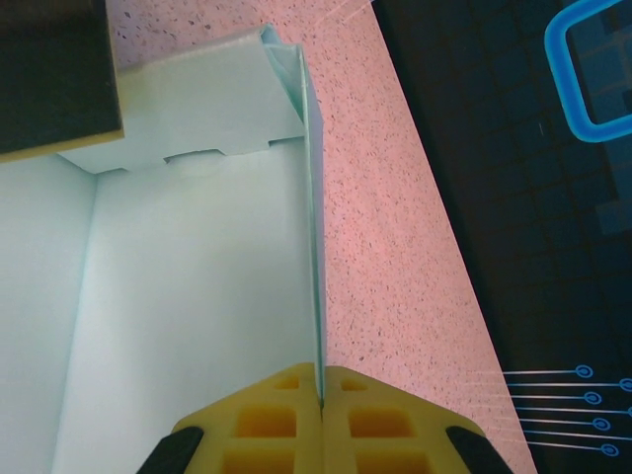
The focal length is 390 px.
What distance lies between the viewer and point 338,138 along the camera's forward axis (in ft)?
1.053

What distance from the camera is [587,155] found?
0.392m

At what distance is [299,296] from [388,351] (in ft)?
0.662

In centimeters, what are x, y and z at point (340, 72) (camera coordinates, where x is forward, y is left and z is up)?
(34.6, -2.0, 15.1)

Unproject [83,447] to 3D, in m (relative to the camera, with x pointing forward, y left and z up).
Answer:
(0.134, 0.082, -0.072)

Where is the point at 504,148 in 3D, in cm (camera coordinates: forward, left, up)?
(43.1, -20.9, 10.4)

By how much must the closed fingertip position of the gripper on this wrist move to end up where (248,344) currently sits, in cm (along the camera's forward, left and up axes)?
(3.6, 2.4, 0.0)

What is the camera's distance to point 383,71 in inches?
16.56

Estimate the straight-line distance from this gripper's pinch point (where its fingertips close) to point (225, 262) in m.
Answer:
0.063

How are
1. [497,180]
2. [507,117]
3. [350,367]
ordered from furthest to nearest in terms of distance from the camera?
[497,180] > [507,117] > [350,367]

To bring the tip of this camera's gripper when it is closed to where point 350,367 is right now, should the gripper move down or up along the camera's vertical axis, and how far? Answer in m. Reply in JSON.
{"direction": "down", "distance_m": 0.053}

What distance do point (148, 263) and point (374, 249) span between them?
21.1cm

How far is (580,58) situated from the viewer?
37.0 centimetres

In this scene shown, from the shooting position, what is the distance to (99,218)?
0.509 feet

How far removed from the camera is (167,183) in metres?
0.151

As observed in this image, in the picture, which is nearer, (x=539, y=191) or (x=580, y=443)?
(x=539, y=191)

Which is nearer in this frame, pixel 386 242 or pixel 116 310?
pixel 116 310

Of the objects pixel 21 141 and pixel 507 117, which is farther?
pixel 507 117

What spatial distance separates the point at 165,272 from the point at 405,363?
0.784 ft

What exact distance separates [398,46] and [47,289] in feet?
1.473

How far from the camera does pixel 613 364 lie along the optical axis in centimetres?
44.0

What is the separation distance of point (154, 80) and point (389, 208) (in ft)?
0.898

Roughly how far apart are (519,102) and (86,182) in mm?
418

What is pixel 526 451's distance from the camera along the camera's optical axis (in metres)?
0.497

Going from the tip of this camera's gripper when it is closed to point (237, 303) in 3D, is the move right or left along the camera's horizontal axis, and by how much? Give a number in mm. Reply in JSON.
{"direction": "left", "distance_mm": 29}

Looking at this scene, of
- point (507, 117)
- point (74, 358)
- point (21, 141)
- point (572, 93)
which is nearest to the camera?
point (21, 141)

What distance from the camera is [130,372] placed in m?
0.136
